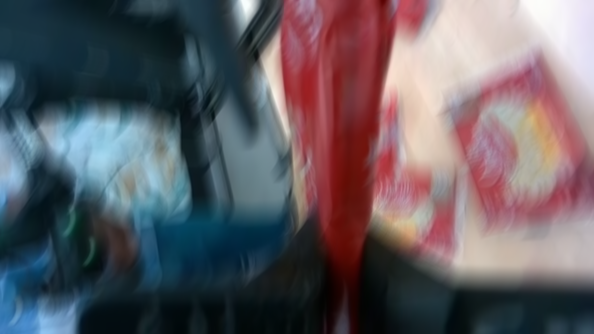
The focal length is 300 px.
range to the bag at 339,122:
0.067 m
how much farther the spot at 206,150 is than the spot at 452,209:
2.283 m
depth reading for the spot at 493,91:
0.340 m
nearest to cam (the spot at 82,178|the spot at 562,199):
the spot at 562,199
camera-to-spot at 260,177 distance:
2.192 m
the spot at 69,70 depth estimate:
2.214 m
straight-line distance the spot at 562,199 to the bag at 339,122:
0.339 m
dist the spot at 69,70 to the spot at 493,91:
2.763 m
